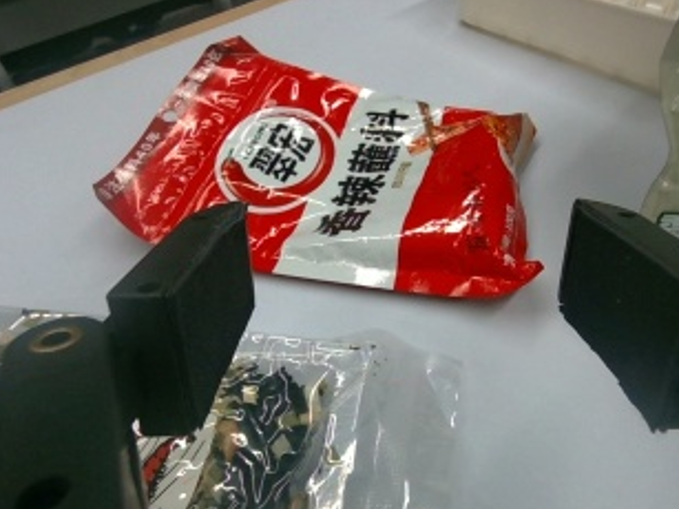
A string stretched from the glossy red seasoning packet at pixel (330, 178) to the spot at pixel (1, 38) would measure 159 centimeters.
A string stretched from the spot at pixel (434, 302) to the spot at pixel (620, 32) would measure 24 centimeters.
A string stretched from the spot at pixel (604, 257) to the spot at pixel (512, 468) would measure 11 centimeters.
A string stretched from the spot at pixel (366, 100) to the spot at pixel (518, 321) would measure 18 centimeters.
The range from the camera to the glossy red seasoning packet at pixel (330, 178) is 27 centimeters.
Out of the spot at pixel (1, 38) and the spot at pixel (366, 100), closest to the camera is the spot at pixel (366, 100).
From the camera's viewpoint, the farther of the spot at pixel (620, 32) and the spot at pixel (604, 257) is the spot at pixel (620, 32).
From the lens, the spot at pixel (434, 302) is about 22 centimeters away.
